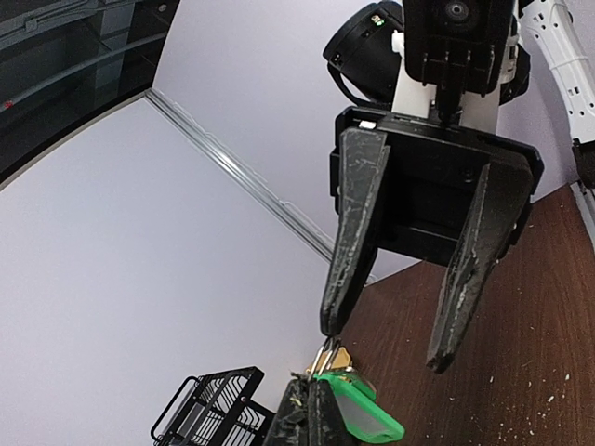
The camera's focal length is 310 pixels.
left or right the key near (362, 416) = right
